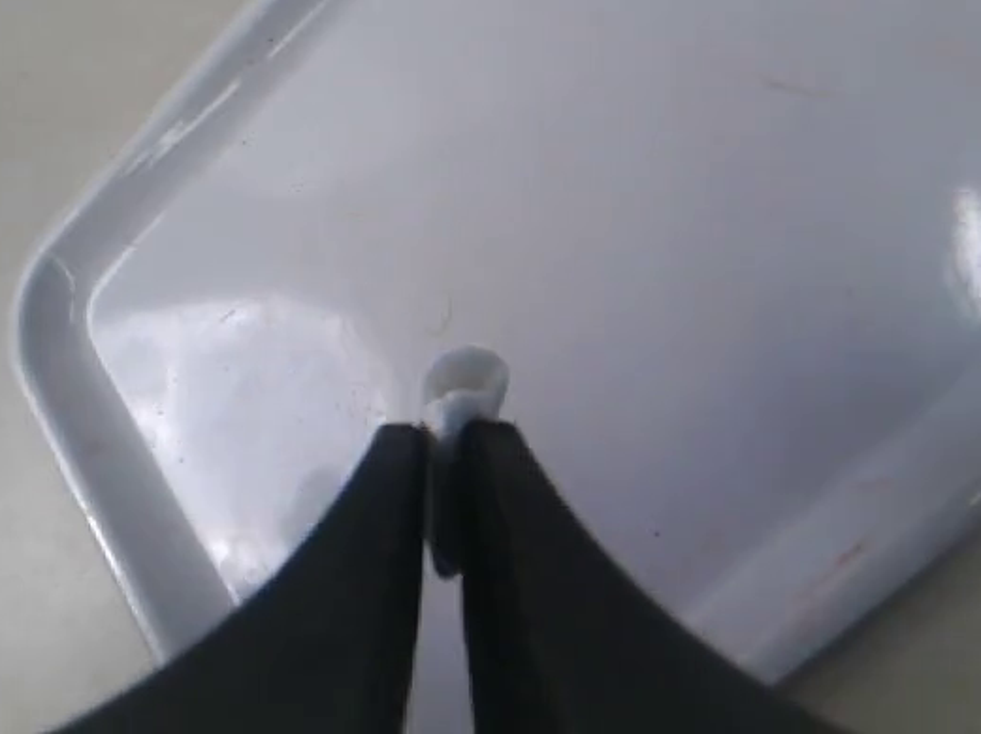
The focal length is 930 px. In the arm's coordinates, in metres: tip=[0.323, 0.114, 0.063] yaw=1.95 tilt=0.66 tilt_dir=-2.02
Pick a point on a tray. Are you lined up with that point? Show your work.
Tray: at (699, 113)
Spot straight below the gripper: (620, 440)
Error right in the picture ≈ 0.015 m
Error up in the picture ≈ 0.069 m
Picture right, in the arm's axes = (cos(yaw), sin(yaw)) = (cos(1.95), sin(1.95)) = (-0.370, 0.929)
Picture up, in the arm's axes = (-sin(yaw), cos(yaw)) = (-0.929, -0.370)
Move = error right × picture right + error up × picture up = 0.015 × (-0.370, 0.929) + 0.069 × (-0.929, -0.370) = (-0.070, -0.012) m
Goal = tip + move = (0.323, 0.114) + (-0.070, -0.012) = (0.253, 0.102) m
Distance to move = √((-0.070)² + (-0.012)²) = 0.071 m
Lined up (within 0.02 m)? 0.071 ≥ 0.02, so no
